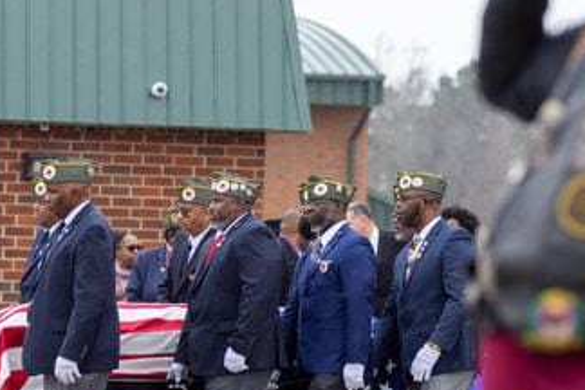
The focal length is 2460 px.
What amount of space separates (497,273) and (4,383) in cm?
1014

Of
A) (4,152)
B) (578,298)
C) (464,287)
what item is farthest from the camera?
(4,152)

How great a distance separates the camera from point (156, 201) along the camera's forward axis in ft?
77.8

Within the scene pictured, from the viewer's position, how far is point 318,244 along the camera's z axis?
544 inches

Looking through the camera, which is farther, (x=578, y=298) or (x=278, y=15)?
(x=278, y=15)

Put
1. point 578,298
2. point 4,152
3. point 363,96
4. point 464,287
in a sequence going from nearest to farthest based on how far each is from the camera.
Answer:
point 578,298 → point 464,287 → point 4,152 → point 363,96

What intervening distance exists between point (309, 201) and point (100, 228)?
153 centimetres

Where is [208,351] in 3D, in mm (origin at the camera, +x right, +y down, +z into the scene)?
(-460, 856, 13472)

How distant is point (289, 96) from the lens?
23.9 m

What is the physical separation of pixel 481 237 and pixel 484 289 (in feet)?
0.51

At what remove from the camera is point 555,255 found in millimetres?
4200

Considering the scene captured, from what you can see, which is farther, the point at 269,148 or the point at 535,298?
the point at 269,148

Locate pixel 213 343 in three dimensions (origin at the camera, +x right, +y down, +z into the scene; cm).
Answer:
(-43, 82, 1348)

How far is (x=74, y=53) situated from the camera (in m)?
23.6

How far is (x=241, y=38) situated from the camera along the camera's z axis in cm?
2409

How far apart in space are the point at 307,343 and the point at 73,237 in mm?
1475

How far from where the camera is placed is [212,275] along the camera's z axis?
1357 centimetres

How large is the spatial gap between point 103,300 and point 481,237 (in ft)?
28.7

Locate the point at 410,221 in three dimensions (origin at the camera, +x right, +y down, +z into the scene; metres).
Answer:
(0.67, 0.15, 13.95)

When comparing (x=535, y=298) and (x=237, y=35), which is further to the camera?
(x=237, y=35)

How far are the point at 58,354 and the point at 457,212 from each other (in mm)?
3344

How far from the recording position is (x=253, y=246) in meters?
13.5

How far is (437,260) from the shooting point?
13538 millimetres
